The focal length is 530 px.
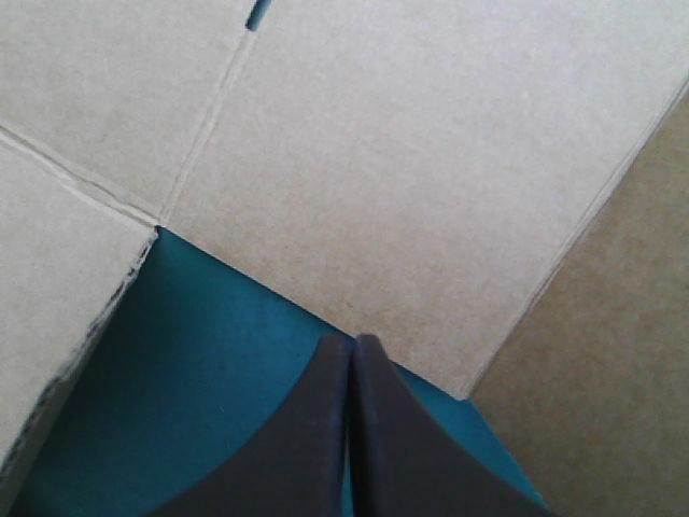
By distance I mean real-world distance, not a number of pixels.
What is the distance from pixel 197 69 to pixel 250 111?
18 millimetres

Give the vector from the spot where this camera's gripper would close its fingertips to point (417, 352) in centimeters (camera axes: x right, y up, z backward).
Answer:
(2.1, -0.3, -3.6)

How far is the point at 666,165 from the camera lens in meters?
0.145

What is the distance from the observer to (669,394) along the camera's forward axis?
0.514 feet

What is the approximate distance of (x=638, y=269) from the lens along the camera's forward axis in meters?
0.150

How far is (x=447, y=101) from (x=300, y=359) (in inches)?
3.41

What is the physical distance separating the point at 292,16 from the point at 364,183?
49 millimetres

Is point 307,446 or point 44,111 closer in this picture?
point 307,446

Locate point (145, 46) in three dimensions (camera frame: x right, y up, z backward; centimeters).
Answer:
(-5.4, 5.1, -14.7)

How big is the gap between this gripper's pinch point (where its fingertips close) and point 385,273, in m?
0.040

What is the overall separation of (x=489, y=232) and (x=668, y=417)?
0.253 ft

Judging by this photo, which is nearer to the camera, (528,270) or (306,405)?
(306,405)

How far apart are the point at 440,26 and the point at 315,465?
0.380ft

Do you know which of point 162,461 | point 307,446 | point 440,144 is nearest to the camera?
point 307,446

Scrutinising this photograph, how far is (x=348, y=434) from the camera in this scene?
10.4 centimetres

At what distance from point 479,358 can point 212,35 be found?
11.9 cm

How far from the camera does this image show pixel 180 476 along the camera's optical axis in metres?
0.171

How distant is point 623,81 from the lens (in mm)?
142

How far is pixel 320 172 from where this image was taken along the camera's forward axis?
0.495ft

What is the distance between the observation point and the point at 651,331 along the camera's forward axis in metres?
0.154

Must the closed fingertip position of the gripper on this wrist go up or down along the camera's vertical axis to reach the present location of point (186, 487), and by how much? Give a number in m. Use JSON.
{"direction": "down", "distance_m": 0.049}

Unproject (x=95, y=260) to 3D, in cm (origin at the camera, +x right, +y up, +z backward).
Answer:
(-7.4, -0.8, -15.9)

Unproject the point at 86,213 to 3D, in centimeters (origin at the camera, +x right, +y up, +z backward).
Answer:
(-7.5, 0.6, -15.7)

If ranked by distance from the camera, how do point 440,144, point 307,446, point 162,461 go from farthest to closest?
point 162,461
point 440,144
point 307,446

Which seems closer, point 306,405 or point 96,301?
point 306,405

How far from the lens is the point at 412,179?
0.150m

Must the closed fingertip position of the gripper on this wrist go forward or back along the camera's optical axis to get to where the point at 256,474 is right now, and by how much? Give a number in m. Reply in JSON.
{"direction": "back", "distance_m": 0.055}
